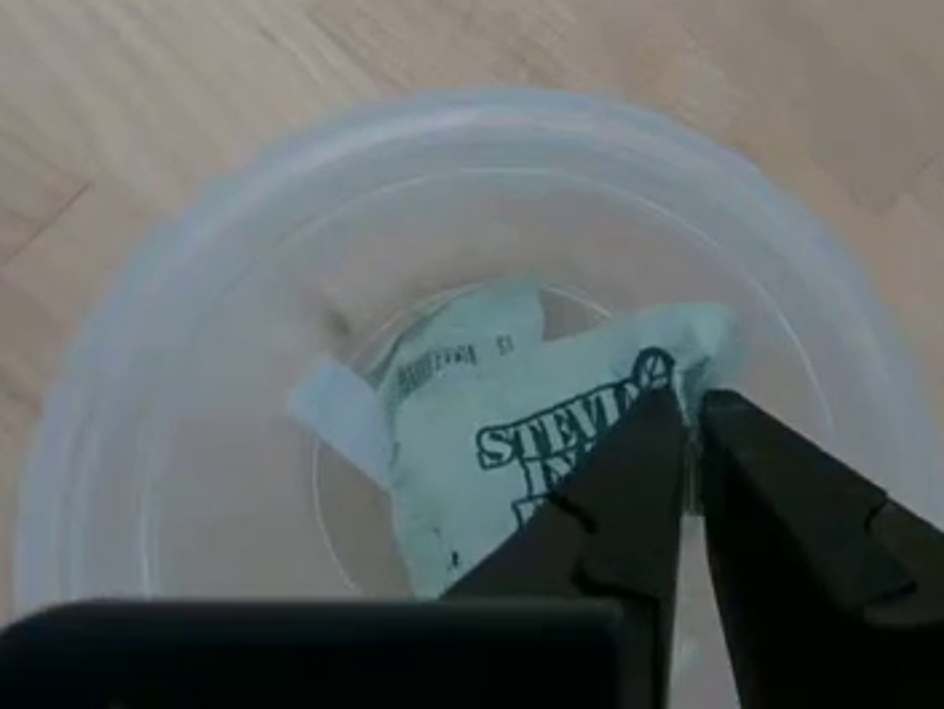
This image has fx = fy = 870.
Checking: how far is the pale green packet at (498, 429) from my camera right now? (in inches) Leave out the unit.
5

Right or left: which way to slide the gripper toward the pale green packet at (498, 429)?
left

